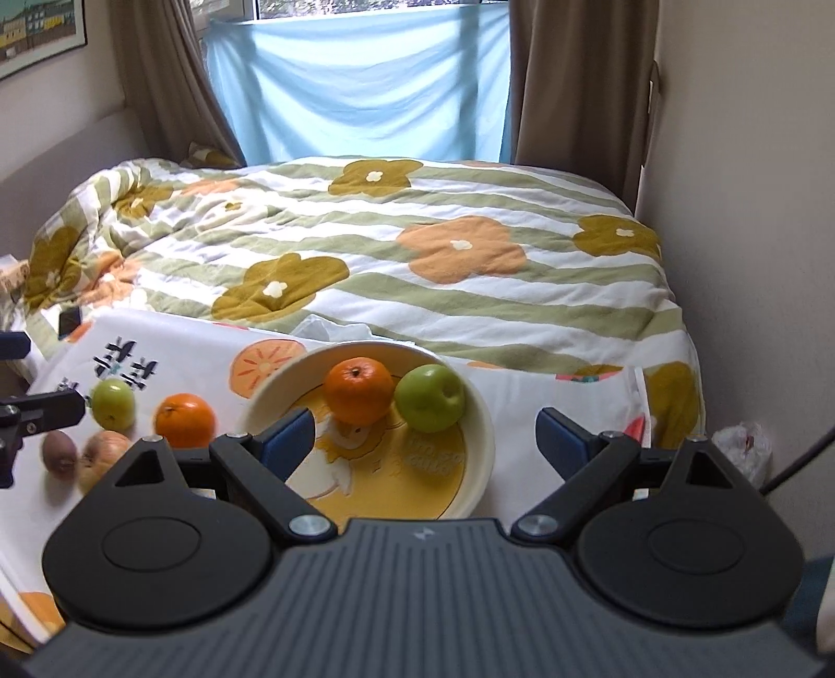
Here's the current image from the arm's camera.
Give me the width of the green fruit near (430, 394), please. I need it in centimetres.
5.3
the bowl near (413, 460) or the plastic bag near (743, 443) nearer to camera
bowl
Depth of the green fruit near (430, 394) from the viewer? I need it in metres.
0.284
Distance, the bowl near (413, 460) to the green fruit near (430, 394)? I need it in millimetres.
57
